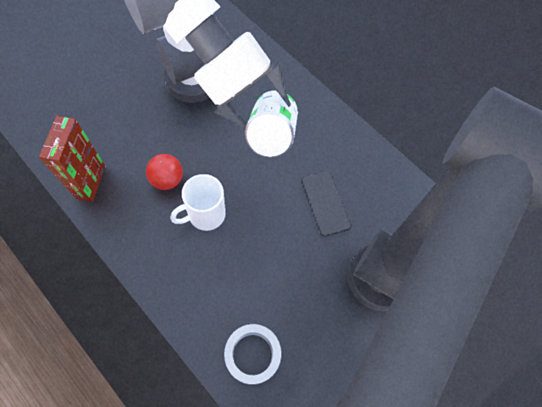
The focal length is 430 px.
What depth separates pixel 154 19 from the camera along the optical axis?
1.915 ft

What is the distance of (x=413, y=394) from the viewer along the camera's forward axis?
404 millimetres

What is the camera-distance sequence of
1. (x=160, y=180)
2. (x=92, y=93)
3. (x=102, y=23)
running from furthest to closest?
1. (x=102, y=23)
2. (x=92, y=93)
3. (x=160, y=180)

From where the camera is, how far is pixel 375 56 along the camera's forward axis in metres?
2.143

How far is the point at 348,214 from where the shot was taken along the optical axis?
976 mm

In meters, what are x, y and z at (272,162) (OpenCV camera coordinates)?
(0.003, -0.096, 1.016)

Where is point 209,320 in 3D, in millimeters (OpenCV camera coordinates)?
(-123, 235, 869)

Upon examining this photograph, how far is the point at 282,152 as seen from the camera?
65.9 cm

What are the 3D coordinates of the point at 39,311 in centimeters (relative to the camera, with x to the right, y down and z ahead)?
(-75.4, 35.2, 141.1)

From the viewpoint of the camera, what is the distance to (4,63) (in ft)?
3.552

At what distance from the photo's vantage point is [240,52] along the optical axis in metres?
0.618

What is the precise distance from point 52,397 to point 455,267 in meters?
0.975

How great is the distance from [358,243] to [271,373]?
1.093ft

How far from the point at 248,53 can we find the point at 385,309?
1.829 ft

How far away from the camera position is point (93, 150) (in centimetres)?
91.3

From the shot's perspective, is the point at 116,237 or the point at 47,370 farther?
the point at 47,370

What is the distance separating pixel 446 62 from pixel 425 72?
5.33 inches

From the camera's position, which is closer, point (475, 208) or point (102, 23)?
point (475, 208)

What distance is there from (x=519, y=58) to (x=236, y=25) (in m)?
1.709

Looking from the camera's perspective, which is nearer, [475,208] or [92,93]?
[475,208]

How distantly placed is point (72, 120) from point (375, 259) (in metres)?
0.619

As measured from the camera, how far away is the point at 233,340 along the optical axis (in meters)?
0.812

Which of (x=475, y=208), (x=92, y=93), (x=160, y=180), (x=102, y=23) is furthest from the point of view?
(x=102, y=23)
